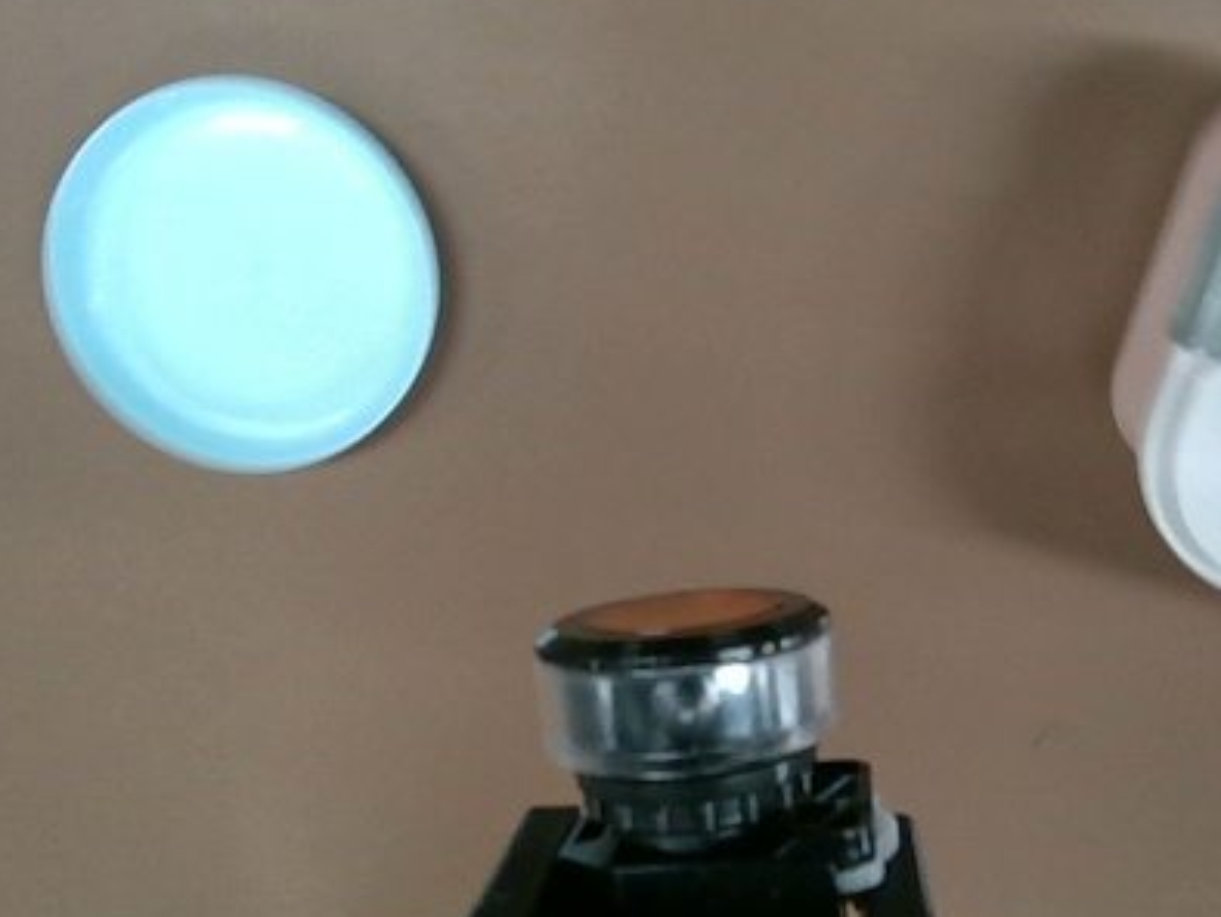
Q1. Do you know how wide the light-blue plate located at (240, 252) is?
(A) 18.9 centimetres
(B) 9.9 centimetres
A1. A

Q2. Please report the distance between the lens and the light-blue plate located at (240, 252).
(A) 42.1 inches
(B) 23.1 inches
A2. B

